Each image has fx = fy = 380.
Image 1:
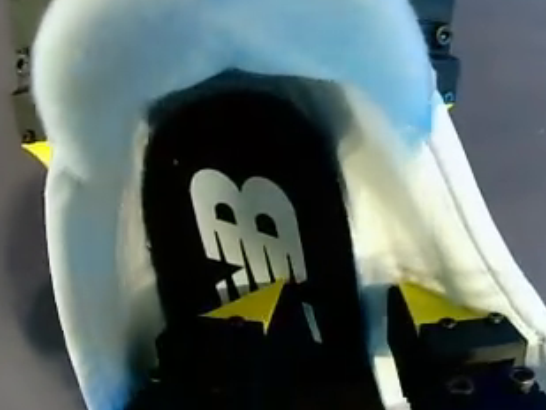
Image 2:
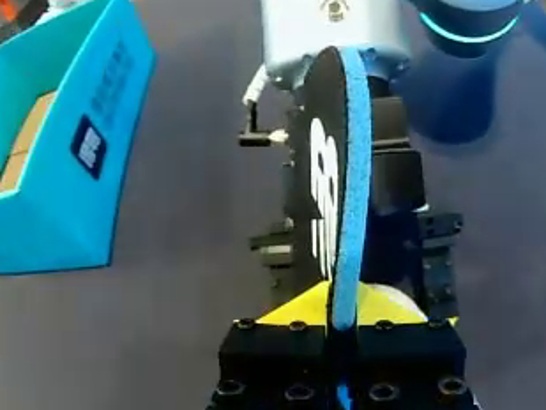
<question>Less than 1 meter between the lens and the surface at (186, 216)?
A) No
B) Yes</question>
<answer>B</answer>
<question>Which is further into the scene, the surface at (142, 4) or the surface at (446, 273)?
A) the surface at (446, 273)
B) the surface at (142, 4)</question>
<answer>B</answer>
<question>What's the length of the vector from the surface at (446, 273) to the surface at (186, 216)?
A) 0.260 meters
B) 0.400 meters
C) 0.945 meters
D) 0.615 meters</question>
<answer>A</answer>
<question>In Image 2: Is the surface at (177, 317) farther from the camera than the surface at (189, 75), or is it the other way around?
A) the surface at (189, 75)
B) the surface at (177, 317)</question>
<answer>A</answer>
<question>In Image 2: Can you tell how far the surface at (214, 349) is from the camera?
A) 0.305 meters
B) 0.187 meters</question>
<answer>A</answer>
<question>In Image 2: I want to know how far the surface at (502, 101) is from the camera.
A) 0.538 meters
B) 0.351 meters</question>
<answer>B</answer>
